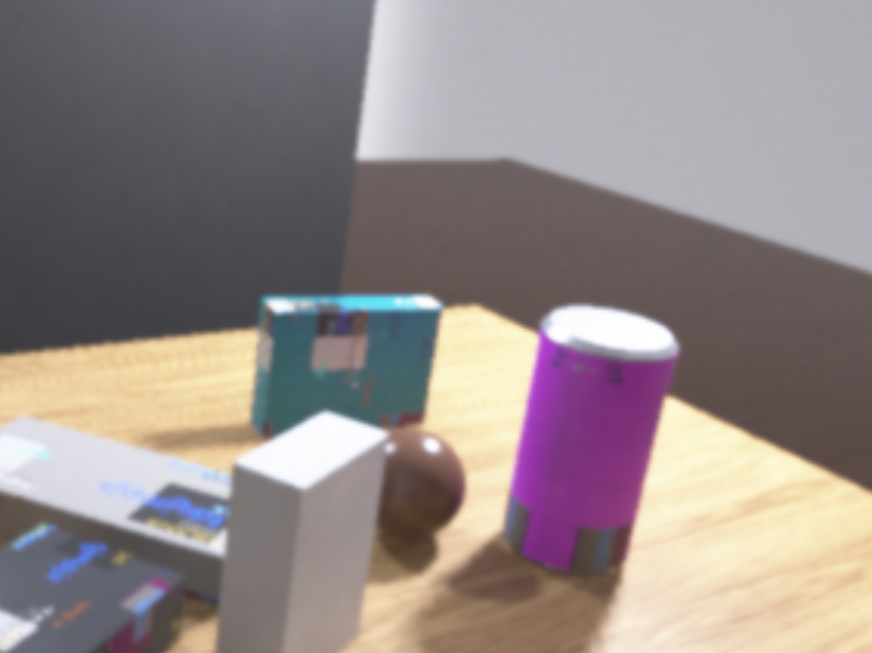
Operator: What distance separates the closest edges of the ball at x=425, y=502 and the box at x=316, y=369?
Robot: approximately 9.5 centimetres
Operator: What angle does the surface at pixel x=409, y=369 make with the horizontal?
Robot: approximately 90 degrees
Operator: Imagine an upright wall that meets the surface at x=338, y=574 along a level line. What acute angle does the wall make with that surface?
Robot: approximately 0 degrees
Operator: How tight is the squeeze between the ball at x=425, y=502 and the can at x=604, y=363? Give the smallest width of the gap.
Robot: approximately 2.4 centimetres
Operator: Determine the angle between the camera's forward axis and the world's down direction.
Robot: approximately 72 degrees
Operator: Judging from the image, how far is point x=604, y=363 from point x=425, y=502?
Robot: approximately 10.8 centimetres
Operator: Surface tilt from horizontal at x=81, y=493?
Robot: approximately 0 degrees
